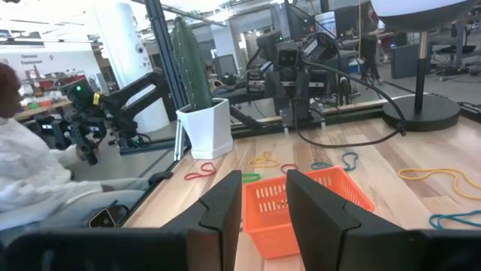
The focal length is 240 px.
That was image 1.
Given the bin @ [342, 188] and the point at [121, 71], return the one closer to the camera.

the bin @ [342, 188]

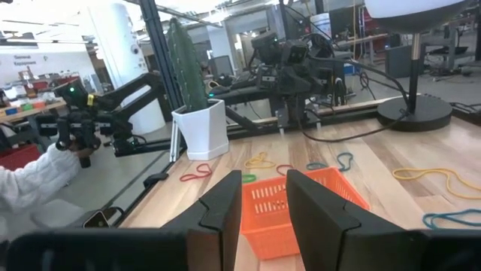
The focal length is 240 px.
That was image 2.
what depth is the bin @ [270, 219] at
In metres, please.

roughly 0.378 m

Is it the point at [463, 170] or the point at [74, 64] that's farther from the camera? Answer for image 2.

the point at [74, 64]

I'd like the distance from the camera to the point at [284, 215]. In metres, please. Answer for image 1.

roughly 0.378 m

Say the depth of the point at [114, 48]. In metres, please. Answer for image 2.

roughly 3.715 m

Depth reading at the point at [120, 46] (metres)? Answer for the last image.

roughly 3.731 m

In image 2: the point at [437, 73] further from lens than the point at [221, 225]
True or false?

true

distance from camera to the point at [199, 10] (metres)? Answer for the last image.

roughly 4.026 m

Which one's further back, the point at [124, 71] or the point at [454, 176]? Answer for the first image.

the point at [124, 71]

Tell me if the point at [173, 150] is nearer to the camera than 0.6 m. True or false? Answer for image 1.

false

